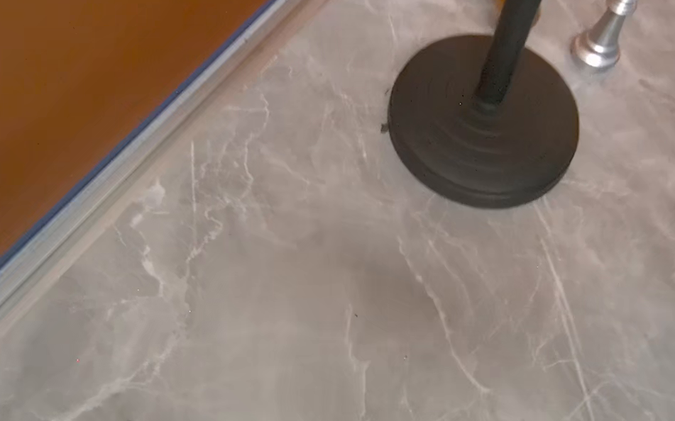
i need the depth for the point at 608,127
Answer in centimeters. 28.3 cm.
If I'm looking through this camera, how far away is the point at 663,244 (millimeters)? 249 mm.
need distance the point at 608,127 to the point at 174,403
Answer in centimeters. 28.0 cm.
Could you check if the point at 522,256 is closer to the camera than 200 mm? No.
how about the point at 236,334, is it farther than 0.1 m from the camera Yes.
